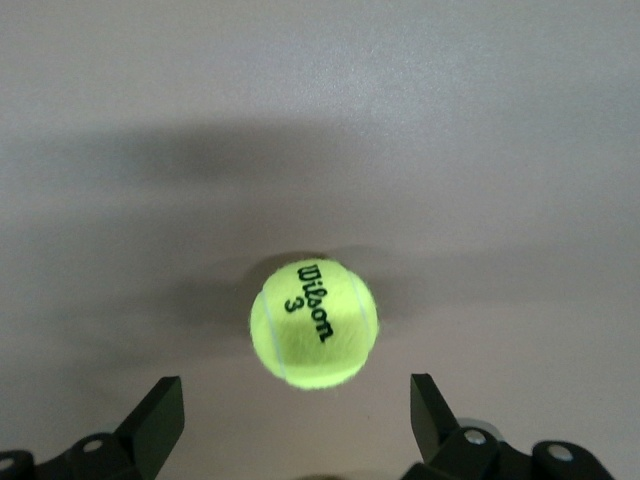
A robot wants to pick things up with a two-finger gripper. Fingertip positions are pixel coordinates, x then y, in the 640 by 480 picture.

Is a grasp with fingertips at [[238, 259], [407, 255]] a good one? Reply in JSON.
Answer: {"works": false, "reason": "slips"}

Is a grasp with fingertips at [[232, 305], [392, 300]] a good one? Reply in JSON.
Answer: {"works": true}

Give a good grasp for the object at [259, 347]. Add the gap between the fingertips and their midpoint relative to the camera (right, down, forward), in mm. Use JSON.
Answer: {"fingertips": [[231, 318], [394, 313]], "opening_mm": 89, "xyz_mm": [-5, 40, 211]}

